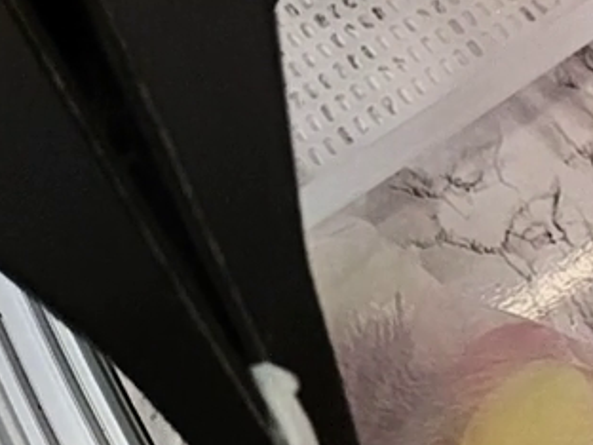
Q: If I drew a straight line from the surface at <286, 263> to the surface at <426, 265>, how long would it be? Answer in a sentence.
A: The 3D distance between the surface at <286, 263> and the surface at <426, 265> comes to 27.6 cm.
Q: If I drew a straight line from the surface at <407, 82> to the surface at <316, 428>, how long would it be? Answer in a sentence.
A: The 3D distance between the surface at <407, 82> and the surface at <316, 428> comes to 30.4 cm.
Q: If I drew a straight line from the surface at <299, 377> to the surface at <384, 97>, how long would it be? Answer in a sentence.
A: The 3D distance between the surface at <299, 377> and the surface at <384, 97> comes to 30.0 cm.
